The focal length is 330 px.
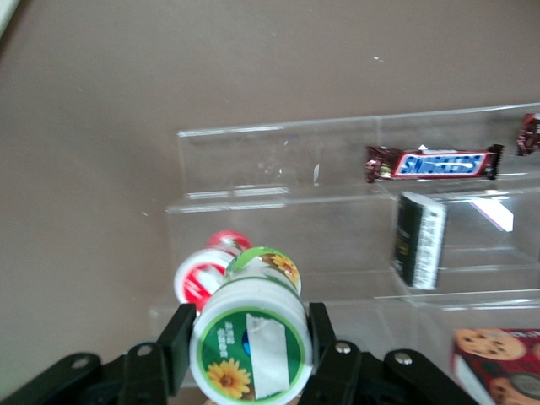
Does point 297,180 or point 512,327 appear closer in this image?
point 512,327

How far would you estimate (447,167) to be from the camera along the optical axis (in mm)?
350

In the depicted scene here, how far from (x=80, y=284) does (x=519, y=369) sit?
49.7 cm

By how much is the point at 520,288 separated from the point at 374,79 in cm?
26.4

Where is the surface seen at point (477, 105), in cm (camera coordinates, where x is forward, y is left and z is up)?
(38.2, -24.1, 11.5)

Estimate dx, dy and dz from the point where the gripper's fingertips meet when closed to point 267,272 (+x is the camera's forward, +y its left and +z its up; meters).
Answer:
(0.015, -0.006, 0.017)

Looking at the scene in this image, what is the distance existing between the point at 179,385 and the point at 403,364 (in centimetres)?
8.0

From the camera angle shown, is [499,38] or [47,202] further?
[47,202]

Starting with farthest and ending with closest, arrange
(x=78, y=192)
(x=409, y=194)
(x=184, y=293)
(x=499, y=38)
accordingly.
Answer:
1. (x=78, y=192)
2. (x=499, y=38)
3. (x=409, y=194)
4. (x=184, y=293)

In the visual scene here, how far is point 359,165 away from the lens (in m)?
0.402

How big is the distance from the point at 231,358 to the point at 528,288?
0.299m

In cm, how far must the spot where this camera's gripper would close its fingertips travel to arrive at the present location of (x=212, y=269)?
10.7

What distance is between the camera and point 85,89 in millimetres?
405

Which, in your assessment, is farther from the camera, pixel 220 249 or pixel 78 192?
pixel 78 192

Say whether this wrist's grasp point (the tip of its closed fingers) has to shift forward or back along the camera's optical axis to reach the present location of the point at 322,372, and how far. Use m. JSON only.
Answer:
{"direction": "back", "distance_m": 0.065}

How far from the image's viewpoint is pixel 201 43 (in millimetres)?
388

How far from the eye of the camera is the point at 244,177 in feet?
1.357

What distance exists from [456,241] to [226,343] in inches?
14.11

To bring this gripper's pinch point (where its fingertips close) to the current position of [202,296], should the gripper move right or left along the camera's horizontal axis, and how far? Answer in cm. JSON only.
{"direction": "left", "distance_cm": 4.7}

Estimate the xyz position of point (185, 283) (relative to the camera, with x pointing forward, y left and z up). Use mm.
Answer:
(258, 71, -64)

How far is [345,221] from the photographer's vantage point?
403 millimetres

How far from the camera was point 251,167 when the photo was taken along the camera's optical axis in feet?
1.348

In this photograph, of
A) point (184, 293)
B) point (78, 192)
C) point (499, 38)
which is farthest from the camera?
point (78, 192)

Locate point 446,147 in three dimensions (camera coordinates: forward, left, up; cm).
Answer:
(39.2, -21.0, 6.8)

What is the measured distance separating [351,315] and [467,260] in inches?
7.58

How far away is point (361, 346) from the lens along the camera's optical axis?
28.1 centimetres

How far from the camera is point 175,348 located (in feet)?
0.378
